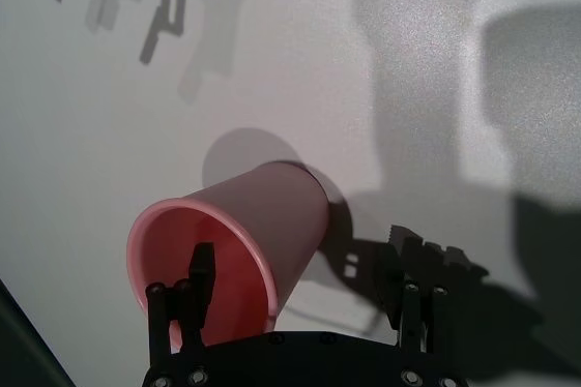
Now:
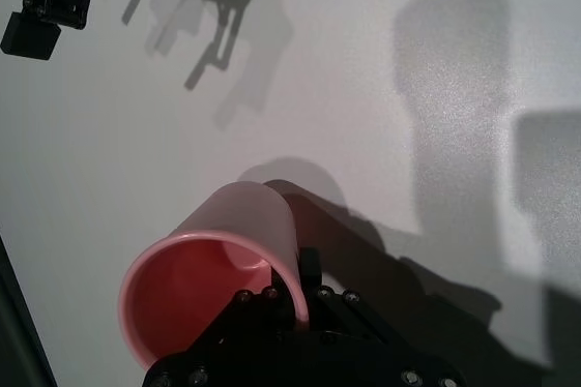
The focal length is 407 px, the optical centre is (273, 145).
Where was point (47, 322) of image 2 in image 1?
[51, 329]
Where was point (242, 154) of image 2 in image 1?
[218, 125]
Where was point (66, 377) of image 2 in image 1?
[84, 378]
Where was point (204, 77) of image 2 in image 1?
[159, 46]
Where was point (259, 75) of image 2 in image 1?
[220, 33]
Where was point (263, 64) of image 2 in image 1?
[222, 21]
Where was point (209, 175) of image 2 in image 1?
[187, 153]
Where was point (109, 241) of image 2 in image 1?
[96, 240]
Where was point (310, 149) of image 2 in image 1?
[290, 107]
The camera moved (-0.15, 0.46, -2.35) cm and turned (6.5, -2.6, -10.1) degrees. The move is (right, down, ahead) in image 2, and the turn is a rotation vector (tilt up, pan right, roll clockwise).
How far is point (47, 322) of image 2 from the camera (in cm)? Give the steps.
In image 1: (51, 329)
Lens distortion: small
With the camera's turn undone = (51, 329) rotated by (-6.5, 2.6, 10.1) degrees = (30, 339)
Disparity in x = 30 - 47 = -17 px
Pixels from centre = 30 - 273 = -243 px
Depth = (focal length * move right - pixels from centre * move ahead) / disparity = (407 * (-0.15) - (-243) * (-2.35)) / (-17) = (-61.05 - 571.05) / (-17) = -632.1 / (-17) = 37.2 cm
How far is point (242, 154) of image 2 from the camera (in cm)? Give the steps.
In image 1: (218, 125)
Lens distortion: small
With the camera's turn undone = (218, 125) rotated by (-6.5, 2.6, 10.1) degrees = (237, 163)
Disparity in y = 163 - 154 = 9 px, too small to triangulate
Depth ~ 25.7 cm
